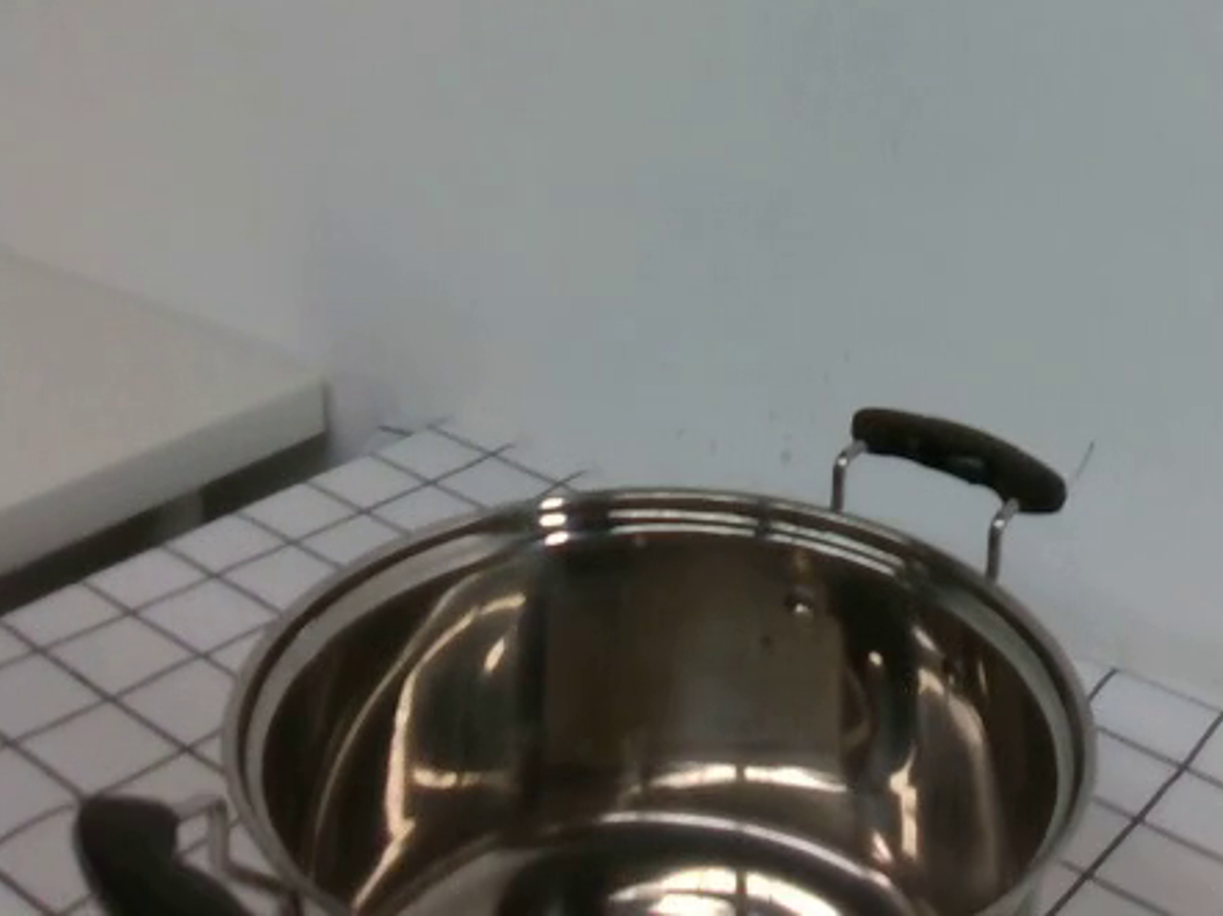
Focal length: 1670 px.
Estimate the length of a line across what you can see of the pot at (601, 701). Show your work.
Real span ≈ 22.0 cm
Edges: (250, 662), (1066, 662)
Span in pixels = 1066 - 250 = 816 px
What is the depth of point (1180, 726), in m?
0.681
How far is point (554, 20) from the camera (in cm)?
75.3
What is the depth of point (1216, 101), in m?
0.608
